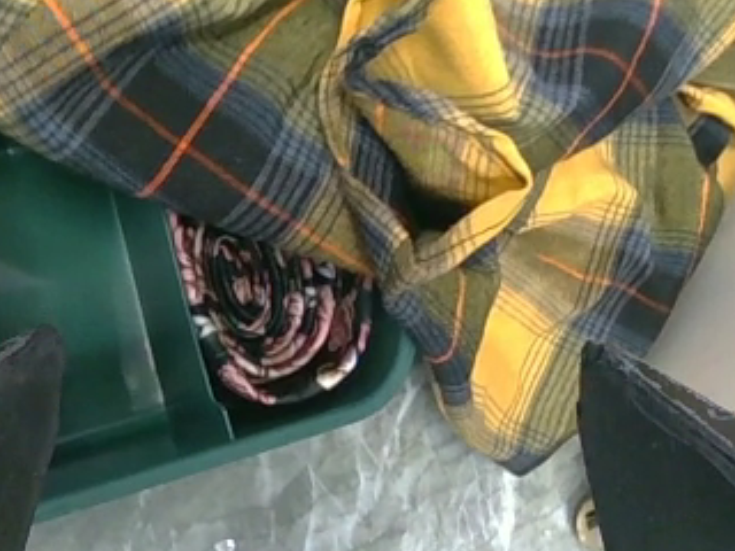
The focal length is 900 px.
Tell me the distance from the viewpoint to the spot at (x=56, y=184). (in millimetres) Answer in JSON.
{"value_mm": 319}

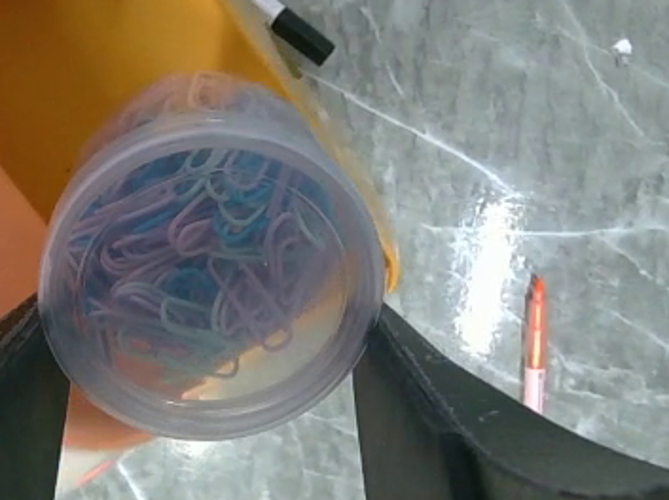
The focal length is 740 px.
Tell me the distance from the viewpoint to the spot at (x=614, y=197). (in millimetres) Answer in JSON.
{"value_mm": 371}

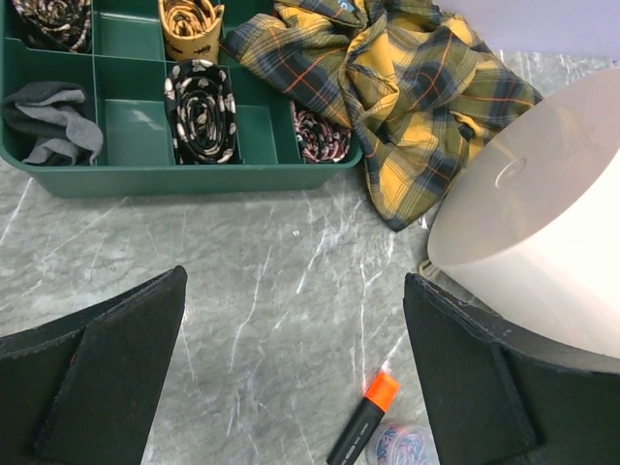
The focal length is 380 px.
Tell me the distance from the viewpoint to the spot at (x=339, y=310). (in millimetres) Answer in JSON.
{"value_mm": 419}

